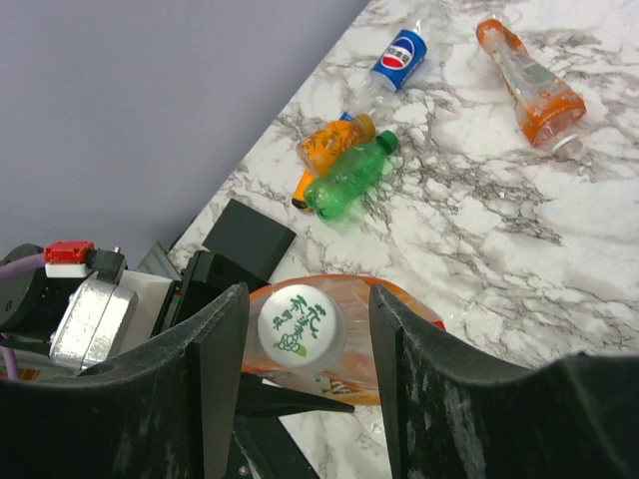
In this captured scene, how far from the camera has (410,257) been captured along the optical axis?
50.2 cm

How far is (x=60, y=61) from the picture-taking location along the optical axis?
0.556 metres

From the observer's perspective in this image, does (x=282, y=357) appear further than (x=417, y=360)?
Yes

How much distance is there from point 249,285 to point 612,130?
1.460 feet

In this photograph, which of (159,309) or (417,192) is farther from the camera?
(417,192)

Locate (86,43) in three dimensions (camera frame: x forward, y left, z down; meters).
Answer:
(0.564, 0.345, -0.290)

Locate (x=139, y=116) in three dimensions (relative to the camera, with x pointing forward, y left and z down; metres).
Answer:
(0.655, 0.310, -0.213)

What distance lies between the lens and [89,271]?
7.72 inches

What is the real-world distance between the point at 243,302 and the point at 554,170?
1.469 ft

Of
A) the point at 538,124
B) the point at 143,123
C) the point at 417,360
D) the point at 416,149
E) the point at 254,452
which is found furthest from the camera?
the point at 143,123

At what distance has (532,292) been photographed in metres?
0.414

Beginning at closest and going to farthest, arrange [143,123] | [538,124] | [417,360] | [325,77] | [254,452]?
[417,360] → [538,124] → [254,452] → [143,123] → [325,77]

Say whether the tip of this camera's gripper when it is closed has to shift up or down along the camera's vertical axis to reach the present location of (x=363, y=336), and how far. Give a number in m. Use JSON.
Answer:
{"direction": "down", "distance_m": 0.021}

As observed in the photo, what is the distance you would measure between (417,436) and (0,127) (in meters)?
0.705

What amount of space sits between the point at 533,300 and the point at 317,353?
35.8 cm

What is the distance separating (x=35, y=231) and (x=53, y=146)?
0.151 meters

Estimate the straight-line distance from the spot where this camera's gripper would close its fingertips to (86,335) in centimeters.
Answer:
11.2

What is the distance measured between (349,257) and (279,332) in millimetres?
415

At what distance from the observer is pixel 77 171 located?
640 mm

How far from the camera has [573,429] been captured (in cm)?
3.3

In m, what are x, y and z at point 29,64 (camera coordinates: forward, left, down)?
(0.537, 0.408, -0.248)

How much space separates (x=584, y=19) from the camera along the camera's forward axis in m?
0.510

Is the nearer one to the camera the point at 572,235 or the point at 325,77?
the point at 572,235

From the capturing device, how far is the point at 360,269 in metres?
0.533

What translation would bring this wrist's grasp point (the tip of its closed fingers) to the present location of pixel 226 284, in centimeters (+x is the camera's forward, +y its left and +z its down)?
(9.7, 5.5, 0.7)

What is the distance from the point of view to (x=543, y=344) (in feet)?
1.282

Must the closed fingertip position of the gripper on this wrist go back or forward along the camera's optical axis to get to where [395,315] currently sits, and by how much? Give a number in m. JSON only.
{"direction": "back", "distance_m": 0.042}
